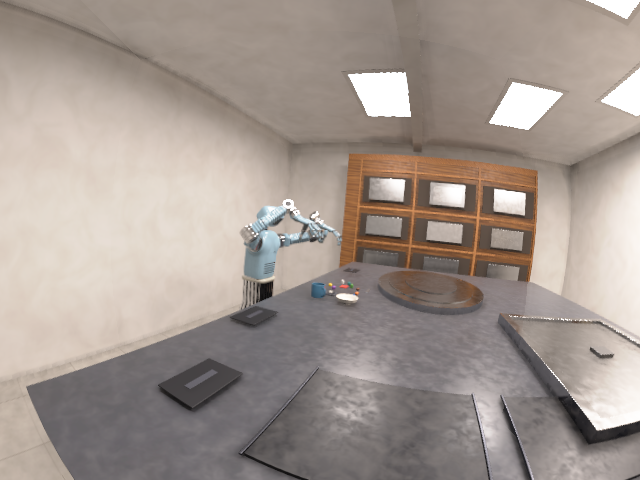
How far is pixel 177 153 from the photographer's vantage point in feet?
8.642

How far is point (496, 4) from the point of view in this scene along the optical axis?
97.5 centimetres

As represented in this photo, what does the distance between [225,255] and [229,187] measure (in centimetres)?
98.1

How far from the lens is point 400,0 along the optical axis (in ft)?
3.647

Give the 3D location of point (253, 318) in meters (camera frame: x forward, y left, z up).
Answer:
(1.163, 0.306, -0.361)

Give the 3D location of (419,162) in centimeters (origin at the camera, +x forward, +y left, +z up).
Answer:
(386.3, -156.1, 121.6)

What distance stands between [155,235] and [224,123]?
70.77 inches

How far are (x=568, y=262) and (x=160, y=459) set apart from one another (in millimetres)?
5644

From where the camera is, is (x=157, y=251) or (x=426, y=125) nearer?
(x=157, y=251)

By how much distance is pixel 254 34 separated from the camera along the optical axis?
69.09 inches

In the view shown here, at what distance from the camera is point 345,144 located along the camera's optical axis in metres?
4.828

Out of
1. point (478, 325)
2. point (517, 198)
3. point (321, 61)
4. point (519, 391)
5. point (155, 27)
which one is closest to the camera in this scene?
point (519, 391)

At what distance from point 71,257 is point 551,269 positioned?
21.714ft

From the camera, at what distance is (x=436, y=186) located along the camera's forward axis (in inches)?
146.21

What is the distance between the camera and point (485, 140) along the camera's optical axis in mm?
3465

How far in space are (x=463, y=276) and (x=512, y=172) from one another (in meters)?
1.994

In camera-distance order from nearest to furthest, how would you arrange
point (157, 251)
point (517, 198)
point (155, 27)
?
1. point (155, 27)
2. point (157, 251)
3. point (517, 198)

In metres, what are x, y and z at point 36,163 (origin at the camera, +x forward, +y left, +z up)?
(1.164, 2.222, 0.599)

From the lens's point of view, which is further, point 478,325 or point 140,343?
point 140,343

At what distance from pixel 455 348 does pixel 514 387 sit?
0.360 meters

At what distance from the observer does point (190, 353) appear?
78.4 centimetres

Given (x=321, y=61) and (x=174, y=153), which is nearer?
(x=321, y=61)

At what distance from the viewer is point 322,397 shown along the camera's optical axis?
2.090 ft
